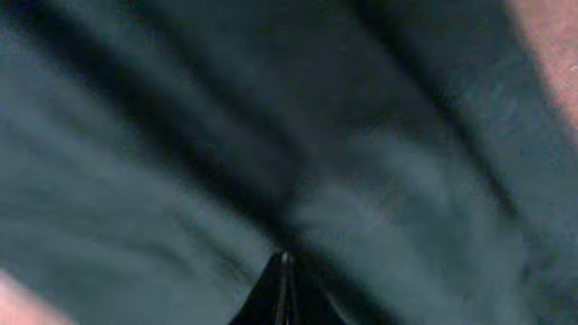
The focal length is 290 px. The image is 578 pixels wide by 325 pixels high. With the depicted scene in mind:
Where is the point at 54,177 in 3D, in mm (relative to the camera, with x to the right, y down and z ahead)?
(-93, 6, 116)

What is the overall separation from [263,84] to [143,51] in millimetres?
43

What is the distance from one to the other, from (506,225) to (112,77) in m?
0.155

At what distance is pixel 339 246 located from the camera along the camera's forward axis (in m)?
0.117

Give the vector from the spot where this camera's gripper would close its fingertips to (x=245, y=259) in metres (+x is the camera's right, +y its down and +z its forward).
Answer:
(-0.017, 0.006, 0.026)

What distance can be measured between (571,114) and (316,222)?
0.093 meters

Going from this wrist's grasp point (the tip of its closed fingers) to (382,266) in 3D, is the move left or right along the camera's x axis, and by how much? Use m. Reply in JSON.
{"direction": "right", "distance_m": 0.039}

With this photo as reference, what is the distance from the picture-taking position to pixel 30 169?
116mm

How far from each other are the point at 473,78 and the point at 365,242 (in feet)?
0.229

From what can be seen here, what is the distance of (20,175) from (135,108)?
0.192 ft

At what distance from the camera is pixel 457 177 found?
0.107 meters

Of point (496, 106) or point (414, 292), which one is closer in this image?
point (496, 106)

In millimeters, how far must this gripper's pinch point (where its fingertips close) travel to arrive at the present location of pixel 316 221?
26

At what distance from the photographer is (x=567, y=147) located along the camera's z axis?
0.324 feet

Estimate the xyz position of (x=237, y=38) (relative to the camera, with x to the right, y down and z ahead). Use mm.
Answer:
(-17, -41, 98)

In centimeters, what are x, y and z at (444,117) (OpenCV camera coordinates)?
(5.5, -1.5, 10.1)

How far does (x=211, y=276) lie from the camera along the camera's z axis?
0.410ft

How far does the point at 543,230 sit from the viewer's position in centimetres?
10.8

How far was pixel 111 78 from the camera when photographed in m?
0.104

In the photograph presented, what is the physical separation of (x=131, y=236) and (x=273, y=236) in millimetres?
60

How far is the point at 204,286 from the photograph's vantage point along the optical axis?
12.7 centimetres

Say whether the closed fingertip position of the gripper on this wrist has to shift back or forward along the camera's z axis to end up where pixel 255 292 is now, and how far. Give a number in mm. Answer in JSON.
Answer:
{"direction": "back", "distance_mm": 28}

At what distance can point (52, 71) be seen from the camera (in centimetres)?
10.5

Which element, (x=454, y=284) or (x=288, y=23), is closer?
(x=288, y=23)
